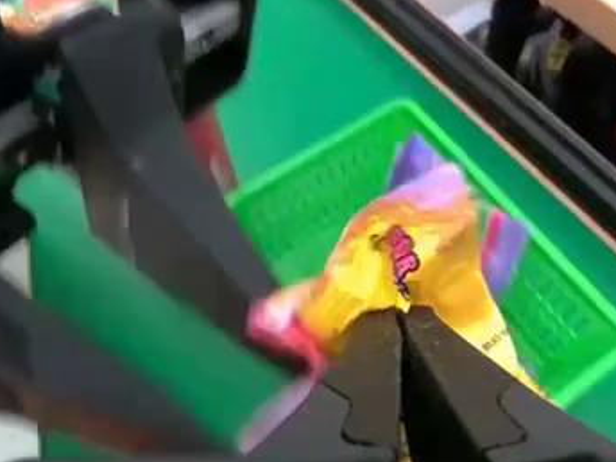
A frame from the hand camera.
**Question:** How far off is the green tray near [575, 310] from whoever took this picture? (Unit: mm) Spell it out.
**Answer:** two hundred forty-one millimetres

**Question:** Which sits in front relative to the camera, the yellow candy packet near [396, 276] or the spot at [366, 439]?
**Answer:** the spot at [366, 439]

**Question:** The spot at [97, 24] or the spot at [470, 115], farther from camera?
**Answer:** the spot at [470, 115]

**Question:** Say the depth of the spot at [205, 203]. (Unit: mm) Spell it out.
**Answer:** one hundred fifteen millimetres

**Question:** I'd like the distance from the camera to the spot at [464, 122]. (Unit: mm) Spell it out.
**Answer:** three hundred forty-seven millimetres

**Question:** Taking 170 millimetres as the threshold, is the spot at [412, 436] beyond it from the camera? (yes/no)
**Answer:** no

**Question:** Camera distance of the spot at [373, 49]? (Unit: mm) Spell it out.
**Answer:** three hundred seventy-nine millimetres

